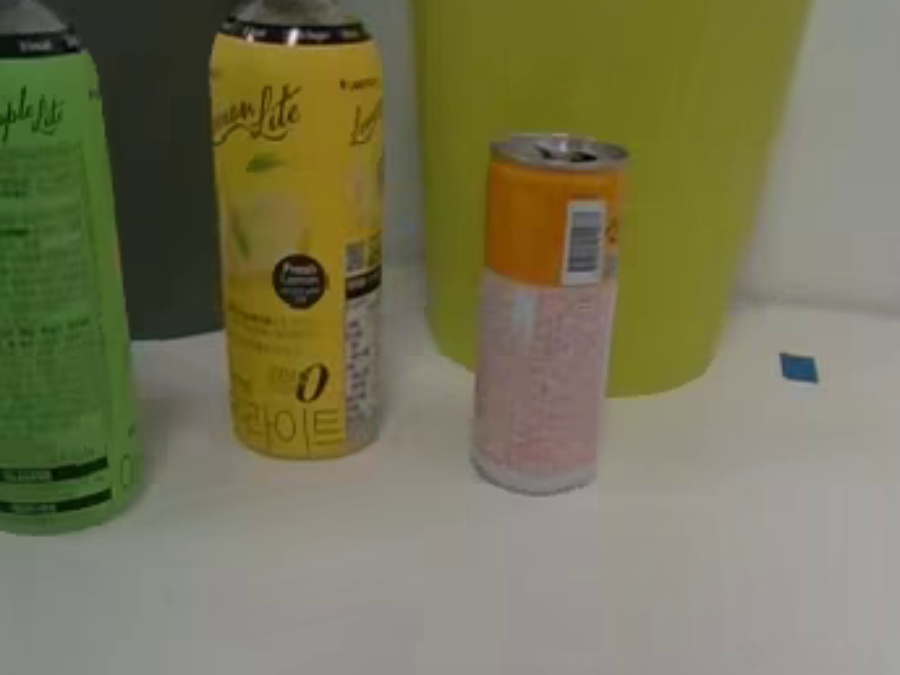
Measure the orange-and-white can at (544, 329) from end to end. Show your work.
True span ~ 14.1 cm
Edges: (530, 493), (561, 133)
Span in the image = sqrt((561 - 530)**2 + (493 - 133)**2) = 361 px
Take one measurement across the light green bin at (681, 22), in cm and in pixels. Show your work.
True span ~ 16.5 cm
Edges: (418, 100), (769, 147)
Span in the image = sqrt((769 - 418)**2 + (147 - 100)**2) = 354 px
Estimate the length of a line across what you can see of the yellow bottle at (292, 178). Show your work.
True span ~ 6.1 cm
Edges: (214, 181), (379, 175)
Span in the image = sqrt((379 - 214)**2 + (181 - 175)**2) = 165 px
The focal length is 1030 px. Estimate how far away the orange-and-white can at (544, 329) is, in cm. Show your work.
Depth = focal length * true span / span in the image = 1030 * 14.1 / 361 = 40.2 cm
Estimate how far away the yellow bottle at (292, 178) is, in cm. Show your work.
Depth = focal length * true span / span in the image = 1030 * 6.1 / 165 = 38.1 cm
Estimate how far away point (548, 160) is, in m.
0.361
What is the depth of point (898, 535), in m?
0.416
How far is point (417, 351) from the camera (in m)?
0.540
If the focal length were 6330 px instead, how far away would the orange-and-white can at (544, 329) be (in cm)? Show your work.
Depth = focal length * true span / span in the image = 6330 * 14.1 / 361 = 247.2 cm
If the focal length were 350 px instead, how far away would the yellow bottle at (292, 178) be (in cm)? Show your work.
Depth = focal length * true span / span in the image = 350 * 6.1 / 165 = 12.9 cm
